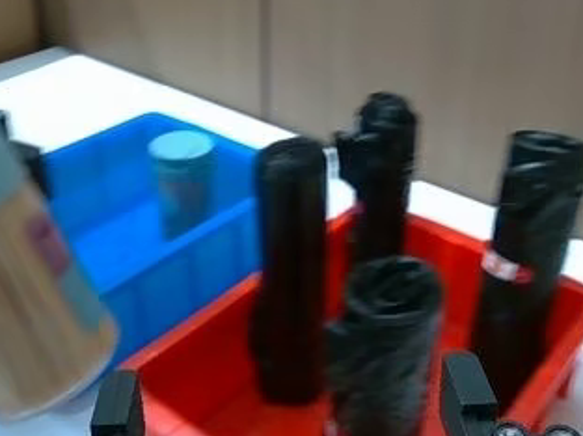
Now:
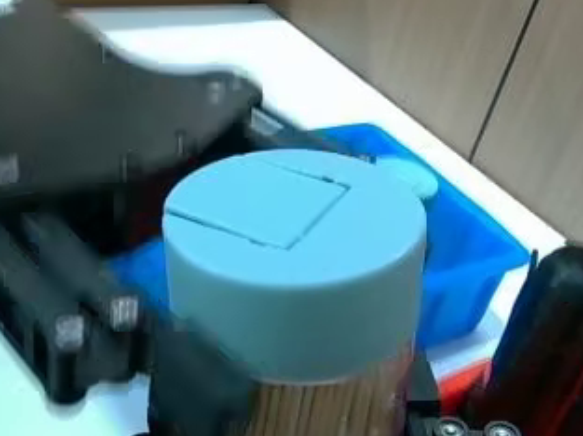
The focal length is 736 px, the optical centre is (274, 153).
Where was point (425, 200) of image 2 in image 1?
[200, 159]
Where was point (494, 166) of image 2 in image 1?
[288, 118]
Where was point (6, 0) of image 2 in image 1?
out of view
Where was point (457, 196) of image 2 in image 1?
[236, 147]
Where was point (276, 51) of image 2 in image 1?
[74, 82]
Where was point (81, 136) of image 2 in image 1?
out of view
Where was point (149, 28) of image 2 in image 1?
out of view
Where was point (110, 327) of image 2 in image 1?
out of view
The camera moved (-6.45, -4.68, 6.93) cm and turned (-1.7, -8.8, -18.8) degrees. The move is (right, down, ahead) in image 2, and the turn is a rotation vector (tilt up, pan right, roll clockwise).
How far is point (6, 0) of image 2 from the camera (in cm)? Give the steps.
In image 1: out of view, so can't triangulate
Depth by eye: about 20.5 cm
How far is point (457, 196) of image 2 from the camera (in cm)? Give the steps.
In image 1: (236, 147)
Lens distortion: small
Corrected for the turn = (236, 147) rotated by (1.7, 8.8, 18.8) degrees = (355, 132)
Parallax in x = 355 - 457 = -102 px
Pixels from centre = 355 - 274 = 81 px
Depth = (focal length * move right - pixels from centre * move ahead) / parallax = (736 * (-6.45) - 81 * 6.93) / (-102) = (-4747.2 - 561.33) / (-102) = -5308.53 / (-102) = 52.0 cm
